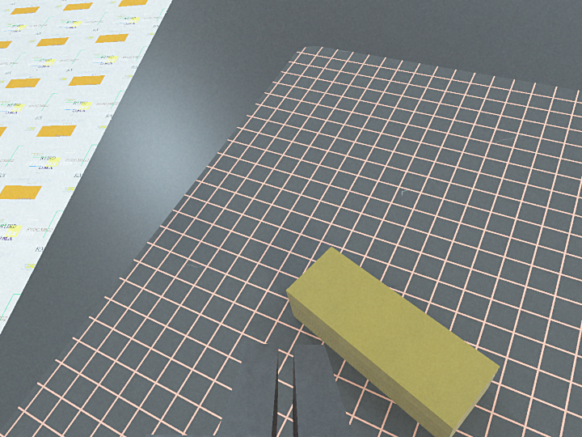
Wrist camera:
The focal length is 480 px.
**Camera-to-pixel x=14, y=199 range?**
around 67.1 in

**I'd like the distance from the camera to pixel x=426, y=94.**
around 13.6 in

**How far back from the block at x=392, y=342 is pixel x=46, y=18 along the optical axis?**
around 90.3 in

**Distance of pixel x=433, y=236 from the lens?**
around 10.7 in

